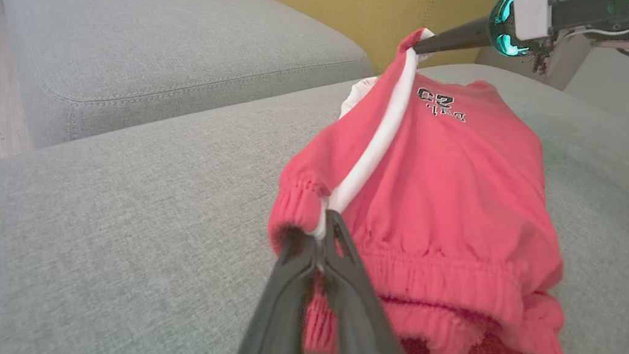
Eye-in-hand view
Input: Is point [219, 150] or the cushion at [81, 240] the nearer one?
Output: cushion at [81, 240]
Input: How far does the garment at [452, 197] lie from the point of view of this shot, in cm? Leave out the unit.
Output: 14.5
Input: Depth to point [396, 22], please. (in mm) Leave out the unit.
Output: 605
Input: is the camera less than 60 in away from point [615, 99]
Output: yes
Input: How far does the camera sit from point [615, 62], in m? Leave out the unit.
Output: 0.772
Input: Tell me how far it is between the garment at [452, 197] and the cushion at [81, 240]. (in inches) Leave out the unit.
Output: 7.4
